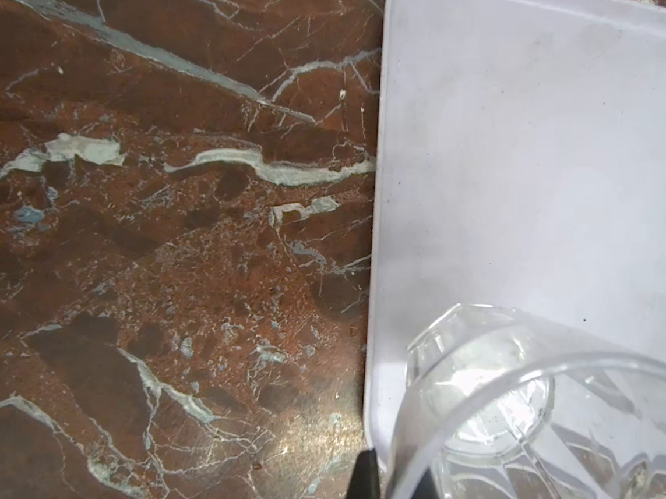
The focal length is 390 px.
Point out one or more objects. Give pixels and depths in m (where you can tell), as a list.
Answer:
- red-brown marble desk (297, 451): 0.214 m
- clear faceted tumbler (580, 481)

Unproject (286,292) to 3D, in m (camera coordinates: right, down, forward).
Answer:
(-0.022, 0.021, 0.216)

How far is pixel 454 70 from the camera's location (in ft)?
0.718

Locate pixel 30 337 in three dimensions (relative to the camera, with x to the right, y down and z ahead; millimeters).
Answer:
(-137, 38, 211)

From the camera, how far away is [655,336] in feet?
0.727

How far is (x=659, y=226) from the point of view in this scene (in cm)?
22.4

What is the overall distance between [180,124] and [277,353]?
11.9 centimetres

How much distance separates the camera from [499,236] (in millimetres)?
218

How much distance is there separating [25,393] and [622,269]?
32.7 centimetres

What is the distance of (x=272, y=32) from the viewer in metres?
0.219

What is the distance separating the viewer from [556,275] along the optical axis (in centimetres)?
21.9

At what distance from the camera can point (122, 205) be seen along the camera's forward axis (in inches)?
8.43

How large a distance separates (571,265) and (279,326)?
17.6cm

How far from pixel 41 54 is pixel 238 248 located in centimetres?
12.2

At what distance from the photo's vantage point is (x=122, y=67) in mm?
215
